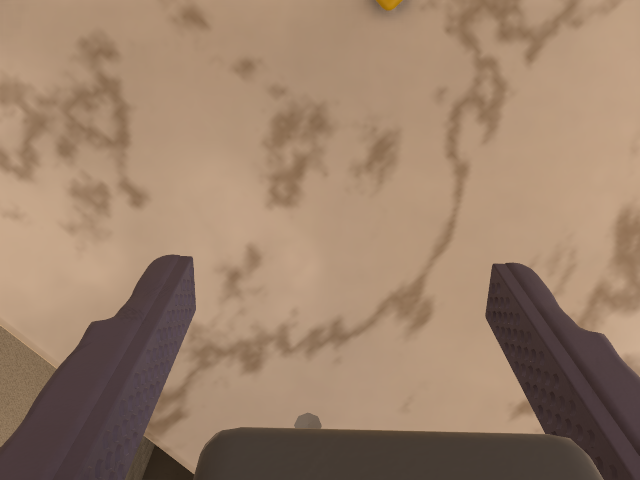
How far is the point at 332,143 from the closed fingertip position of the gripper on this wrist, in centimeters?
14.8

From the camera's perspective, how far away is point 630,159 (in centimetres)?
30.4

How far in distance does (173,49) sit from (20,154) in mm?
96

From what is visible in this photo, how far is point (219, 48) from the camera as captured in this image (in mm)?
286

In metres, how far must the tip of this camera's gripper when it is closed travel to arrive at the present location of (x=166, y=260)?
0.048

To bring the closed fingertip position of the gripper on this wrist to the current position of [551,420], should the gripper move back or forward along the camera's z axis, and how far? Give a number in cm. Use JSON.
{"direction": "back", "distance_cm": 4.7}

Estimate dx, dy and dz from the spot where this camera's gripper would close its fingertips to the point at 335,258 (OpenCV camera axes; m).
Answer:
(0.002, -0.003, 0.157)

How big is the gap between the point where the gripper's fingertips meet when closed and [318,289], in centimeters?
16.5

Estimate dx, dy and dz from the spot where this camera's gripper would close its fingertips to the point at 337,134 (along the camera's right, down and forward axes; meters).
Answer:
(0.003, -0.065, 0.133)

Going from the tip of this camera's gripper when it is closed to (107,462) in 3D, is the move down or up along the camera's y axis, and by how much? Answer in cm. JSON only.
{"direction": "down", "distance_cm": 2.4}

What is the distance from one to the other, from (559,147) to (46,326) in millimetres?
293

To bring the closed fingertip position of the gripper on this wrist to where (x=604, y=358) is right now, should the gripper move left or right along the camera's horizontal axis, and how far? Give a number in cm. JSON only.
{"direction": "right", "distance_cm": 5.0}

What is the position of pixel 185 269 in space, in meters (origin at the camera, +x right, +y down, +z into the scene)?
(-0.035, 0.008, 0.156)

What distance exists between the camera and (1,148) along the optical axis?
0.304 m

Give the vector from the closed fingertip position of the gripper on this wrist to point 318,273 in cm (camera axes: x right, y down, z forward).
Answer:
(-0.7, 0.5, 16.1)

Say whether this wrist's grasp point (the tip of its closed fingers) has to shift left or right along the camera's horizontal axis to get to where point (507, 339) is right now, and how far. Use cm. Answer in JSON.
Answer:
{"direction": "right", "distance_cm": 4.0}

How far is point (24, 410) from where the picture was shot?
1.433 metres

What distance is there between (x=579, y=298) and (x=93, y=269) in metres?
0.266

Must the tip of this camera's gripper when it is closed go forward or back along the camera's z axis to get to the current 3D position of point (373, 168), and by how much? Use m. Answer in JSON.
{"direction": "forward", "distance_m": 0.139}

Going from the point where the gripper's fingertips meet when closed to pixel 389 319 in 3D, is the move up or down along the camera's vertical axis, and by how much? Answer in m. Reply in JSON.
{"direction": "down", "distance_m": 0.032}
